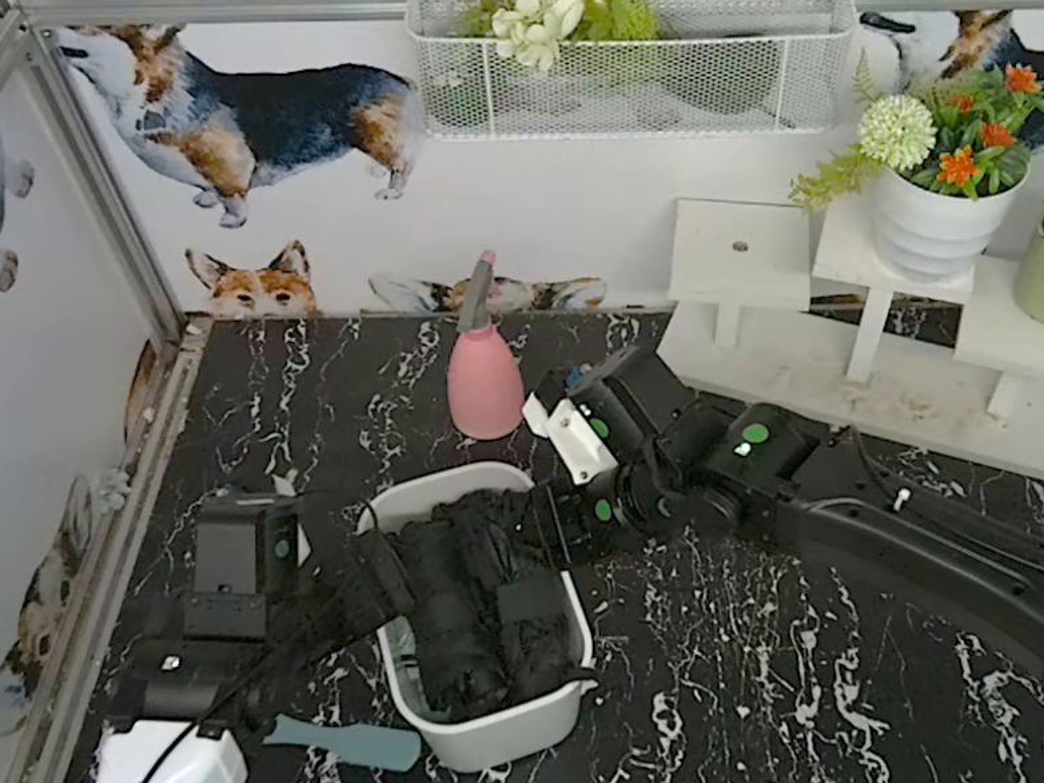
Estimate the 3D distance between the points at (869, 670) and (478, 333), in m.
0.506
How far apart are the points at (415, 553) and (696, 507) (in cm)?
32.8
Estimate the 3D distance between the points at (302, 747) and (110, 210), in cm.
62.8
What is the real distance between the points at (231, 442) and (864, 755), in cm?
74.5
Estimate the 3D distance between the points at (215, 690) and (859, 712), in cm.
59.4
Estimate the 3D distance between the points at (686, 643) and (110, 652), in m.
0.555
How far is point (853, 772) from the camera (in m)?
0.879
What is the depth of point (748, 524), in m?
0.595
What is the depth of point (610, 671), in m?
0.945
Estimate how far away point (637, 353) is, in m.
0.644
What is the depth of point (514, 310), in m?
1.279
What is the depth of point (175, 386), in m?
1.208
